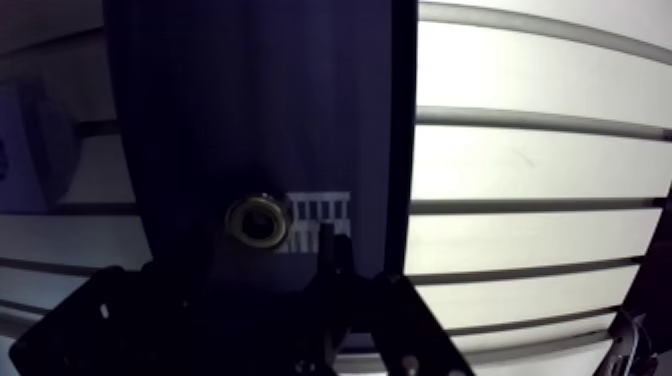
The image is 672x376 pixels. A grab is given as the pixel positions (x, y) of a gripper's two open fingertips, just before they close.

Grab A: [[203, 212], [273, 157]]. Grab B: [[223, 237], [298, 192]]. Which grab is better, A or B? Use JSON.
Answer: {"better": "B", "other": "slips"}

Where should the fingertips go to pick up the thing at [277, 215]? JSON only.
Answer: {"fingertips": [[207, 198], [314, 238]]}

